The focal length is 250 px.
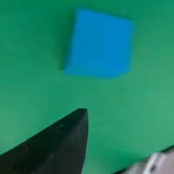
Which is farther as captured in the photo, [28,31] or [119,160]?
[119,160]

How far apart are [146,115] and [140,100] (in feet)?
0.05

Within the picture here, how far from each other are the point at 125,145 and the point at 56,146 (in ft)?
0.44

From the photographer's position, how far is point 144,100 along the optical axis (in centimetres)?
17.0

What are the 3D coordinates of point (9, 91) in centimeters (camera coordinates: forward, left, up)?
(15.7, 4.5, -0.3)

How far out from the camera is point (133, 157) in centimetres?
20.8

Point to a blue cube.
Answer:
(100,43)

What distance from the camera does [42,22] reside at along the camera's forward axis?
0.13m

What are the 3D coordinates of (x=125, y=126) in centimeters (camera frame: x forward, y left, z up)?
(18.4, -2.8, -2.9)

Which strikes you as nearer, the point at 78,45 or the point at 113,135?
the point at 78,45

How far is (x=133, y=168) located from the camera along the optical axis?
0.675 ft

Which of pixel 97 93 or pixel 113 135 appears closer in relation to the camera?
pixel 97 93

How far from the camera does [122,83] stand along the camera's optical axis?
16.0 cm

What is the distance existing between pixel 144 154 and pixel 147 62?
3.55 inches

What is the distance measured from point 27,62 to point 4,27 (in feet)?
0.07

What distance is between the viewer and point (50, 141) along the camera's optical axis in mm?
75

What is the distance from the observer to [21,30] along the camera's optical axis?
5.28 inches

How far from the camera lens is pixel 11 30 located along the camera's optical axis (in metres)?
0.13
